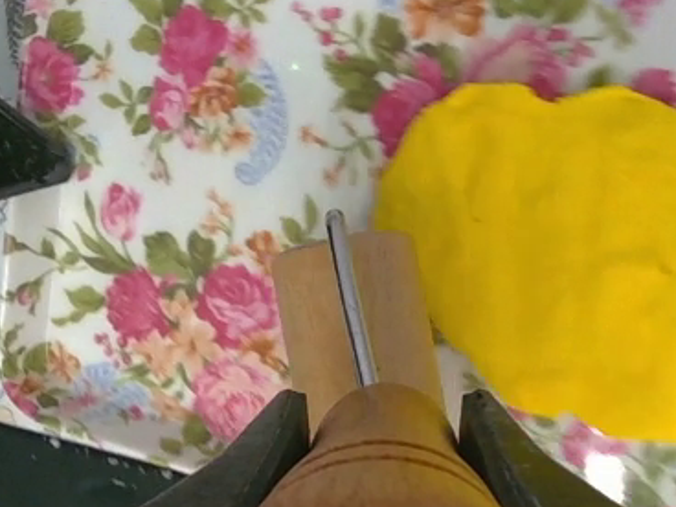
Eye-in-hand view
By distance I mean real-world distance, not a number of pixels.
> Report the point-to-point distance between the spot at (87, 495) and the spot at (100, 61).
16.2 centimeters
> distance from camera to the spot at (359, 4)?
25.2 centimeters
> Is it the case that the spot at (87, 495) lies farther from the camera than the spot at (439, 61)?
yes
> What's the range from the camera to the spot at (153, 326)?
28.8 centimeters
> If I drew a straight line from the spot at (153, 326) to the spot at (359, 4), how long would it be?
13.1 centimeters
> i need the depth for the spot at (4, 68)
30.2 centimeters
